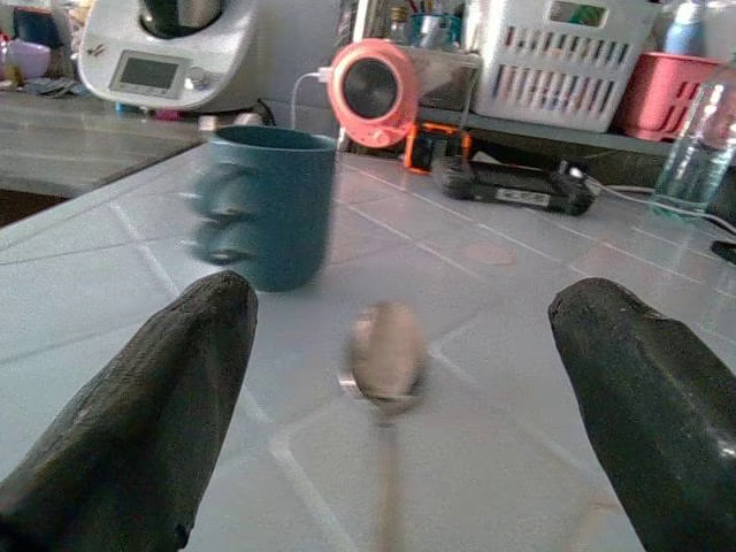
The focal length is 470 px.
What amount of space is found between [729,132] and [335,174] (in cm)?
56.4

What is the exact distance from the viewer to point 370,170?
64.5 cm

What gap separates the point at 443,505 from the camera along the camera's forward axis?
165 mm

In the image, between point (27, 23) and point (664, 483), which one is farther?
point (27, 23)

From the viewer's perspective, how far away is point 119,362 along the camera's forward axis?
6.6cm

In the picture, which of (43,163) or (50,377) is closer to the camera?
(50,377)

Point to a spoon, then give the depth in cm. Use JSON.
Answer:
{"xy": [385, 357], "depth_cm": 22.2}

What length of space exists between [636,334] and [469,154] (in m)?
0.674

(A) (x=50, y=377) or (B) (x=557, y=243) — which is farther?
(B) (x=557, y=243)

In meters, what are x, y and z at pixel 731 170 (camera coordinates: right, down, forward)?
(0.513, -0.139, 0.654)

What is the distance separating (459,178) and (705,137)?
12.67 inches

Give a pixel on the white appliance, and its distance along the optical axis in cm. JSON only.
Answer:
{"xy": [173, 52], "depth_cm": 79.9}

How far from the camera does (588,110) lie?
0.706 meters

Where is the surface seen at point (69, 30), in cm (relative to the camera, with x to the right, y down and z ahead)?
(-65.4, -52.3, 101.7)

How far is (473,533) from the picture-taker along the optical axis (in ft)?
0.516

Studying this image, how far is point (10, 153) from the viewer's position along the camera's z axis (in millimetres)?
506

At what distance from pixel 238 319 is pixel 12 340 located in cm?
19.0

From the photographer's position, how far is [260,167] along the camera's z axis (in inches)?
9.73

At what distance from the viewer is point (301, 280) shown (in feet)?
0.950
